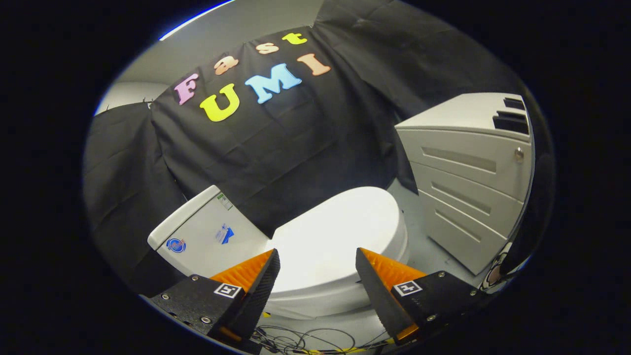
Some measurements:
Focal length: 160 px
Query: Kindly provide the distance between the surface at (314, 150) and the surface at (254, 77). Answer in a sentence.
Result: The real-world distance between the surface at (314, 150) and the surface at (254, 77) is approximately 850 mm.
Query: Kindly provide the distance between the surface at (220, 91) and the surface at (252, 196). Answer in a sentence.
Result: The real-world distance between the surface at (220, 91) and the surface at (252, 196) is approximately 1005 mm.
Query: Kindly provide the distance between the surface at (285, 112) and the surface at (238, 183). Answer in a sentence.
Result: The real-world distance between the surface at (285, 112) and the surface at (238, 183) is approximately 635 mm.
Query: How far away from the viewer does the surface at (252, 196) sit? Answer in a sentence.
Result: From where the picture was taken, the surface at (252, 196) is about 1045 mm away.
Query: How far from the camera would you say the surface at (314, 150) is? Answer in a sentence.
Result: Seen from the camera, the surface at (314, 150) lies at a depth of 1025 mm.
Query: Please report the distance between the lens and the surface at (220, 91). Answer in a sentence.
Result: Seen from the camera, the surface at (220, 91) lies at a depth of 893 mm.
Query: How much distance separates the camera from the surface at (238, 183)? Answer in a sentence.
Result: The z-distance from the camera to the surface at (238, 183) is 1020 mm.
